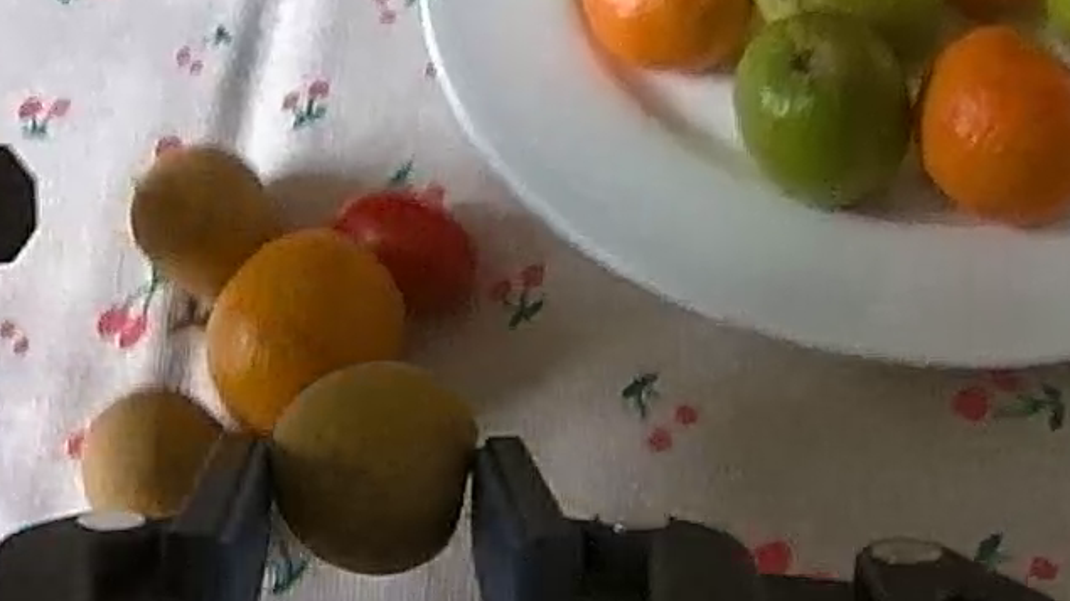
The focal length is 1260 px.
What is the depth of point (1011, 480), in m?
0.165
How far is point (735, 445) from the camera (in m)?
0.183
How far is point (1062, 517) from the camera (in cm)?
15.8
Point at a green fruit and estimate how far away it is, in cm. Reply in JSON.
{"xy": [824, 122], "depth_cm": 18.4}
